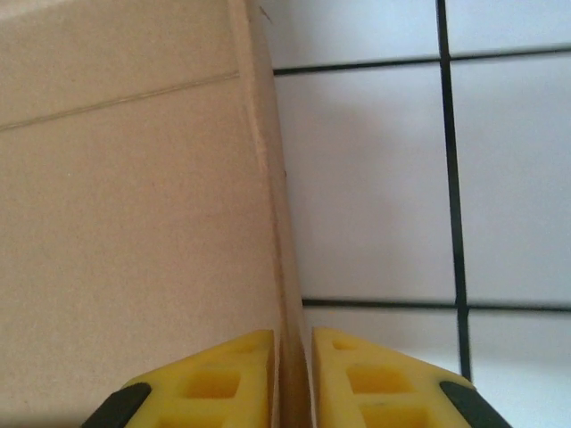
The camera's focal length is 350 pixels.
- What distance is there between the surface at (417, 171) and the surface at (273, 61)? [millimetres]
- 80 mm
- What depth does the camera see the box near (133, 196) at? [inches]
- 5.6 in
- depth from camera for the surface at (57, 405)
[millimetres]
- 133 mm
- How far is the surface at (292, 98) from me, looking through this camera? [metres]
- 0.154 m
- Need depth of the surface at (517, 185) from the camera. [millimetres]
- 132 mm
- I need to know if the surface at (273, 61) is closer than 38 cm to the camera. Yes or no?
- Yes
